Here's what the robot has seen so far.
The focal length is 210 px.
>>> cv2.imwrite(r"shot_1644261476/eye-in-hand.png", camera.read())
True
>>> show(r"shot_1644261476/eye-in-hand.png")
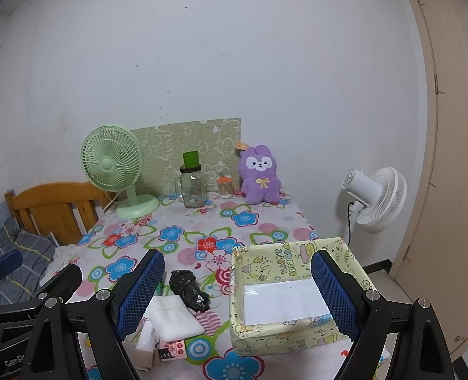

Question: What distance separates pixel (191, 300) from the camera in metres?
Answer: 0.311 metres

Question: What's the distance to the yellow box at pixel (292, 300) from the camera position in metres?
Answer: 0.309 metres

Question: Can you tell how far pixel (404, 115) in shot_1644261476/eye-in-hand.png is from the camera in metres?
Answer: 0.730 metres

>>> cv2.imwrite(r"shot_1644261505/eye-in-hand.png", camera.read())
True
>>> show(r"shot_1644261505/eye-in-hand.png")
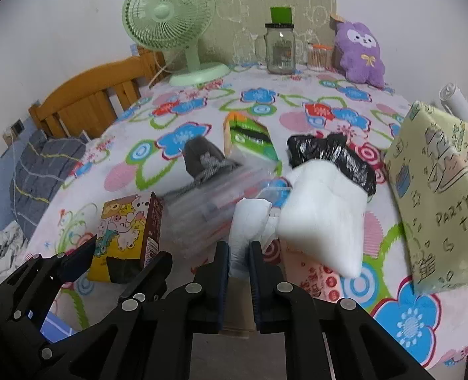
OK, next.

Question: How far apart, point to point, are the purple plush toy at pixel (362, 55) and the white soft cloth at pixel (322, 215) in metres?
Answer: 0.512 metres

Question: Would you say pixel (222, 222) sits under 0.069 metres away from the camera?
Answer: Nope

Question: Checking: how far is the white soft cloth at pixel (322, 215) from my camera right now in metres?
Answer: 0.130 metres

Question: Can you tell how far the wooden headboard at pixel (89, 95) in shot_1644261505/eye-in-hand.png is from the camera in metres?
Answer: 0.644 metres

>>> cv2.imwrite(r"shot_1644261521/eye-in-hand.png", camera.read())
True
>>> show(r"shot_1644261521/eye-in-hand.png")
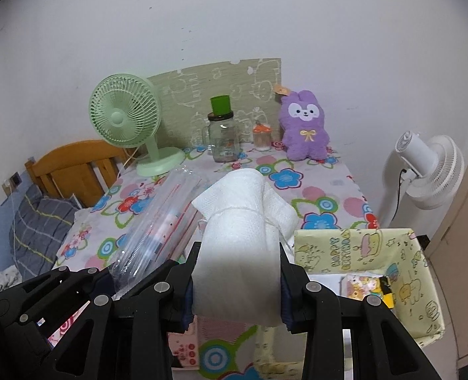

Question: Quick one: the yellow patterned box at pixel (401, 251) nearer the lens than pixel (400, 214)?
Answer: Yep

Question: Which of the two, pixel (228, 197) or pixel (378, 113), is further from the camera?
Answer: Pixel (378, 113)

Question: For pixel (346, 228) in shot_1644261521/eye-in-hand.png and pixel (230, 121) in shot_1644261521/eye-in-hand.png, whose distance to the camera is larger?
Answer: Pixel (230, 121) in shot_1644261521/eye-in-hand.png

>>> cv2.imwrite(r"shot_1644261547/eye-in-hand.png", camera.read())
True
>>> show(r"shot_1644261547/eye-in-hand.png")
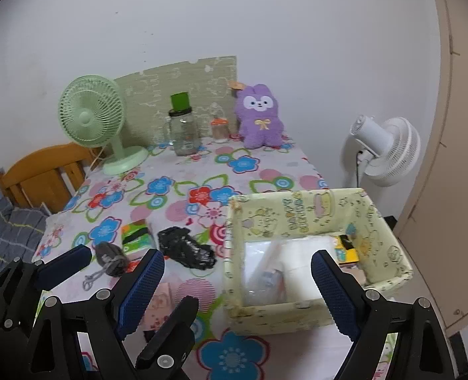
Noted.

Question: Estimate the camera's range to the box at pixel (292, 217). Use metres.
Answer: 0.273 metres

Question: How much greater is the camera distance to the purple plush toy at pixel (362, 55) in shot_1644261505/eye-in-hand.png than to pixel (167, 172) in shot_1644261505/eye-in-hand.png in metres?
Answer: 0.123 metres

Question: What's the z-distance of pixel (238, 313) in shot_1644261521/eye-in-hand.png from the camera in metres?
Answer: 0.079 metres

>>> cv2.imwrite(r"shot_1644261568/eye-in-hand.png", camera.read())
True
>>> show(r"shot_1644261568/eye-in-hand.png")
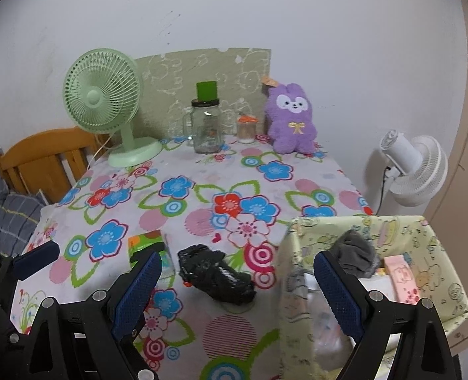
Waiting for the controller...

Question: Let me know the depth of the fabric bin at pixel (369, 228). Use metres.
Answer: 0.188 metres

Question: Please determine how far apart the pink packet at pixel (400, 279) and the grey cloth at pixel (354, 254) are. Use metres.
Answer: 0.096 metres

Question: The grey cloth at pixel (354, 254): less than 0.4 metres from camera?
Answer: Yep

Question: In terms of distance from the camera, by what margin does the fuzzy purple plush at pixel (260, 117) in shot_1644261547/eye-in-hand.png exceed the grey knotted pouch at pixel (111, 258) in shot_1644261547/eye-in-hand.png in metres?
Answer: 0.315 metres

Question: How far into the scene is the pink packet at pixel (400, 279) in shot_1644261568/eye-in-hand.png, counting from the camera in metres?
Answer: 0.169 metres

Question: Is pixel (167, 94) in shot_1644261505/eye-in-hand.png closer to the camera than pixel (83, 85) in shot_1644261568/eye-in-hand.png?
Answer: Nope

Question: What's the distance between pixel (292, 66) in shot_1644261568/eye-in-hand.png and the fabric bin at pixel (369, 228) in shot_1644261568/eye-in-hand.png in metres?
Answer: 0.539 metres

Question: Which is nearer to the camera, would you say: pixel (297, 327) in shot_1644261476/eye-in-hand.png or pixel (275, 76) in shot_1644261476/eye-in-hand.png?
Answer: Pixel (297, 327) in shot_1644261476/eye-in-hand.png

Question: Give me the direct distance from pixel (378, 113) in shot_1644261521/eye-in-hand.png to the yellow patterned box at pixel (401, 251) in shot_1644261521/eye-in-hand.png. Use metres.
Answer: 0.586 metres

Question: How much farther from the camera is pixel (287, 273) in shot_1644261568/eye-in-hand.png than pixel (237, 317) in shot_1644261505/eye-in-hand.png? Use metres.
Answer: 0.055 metres

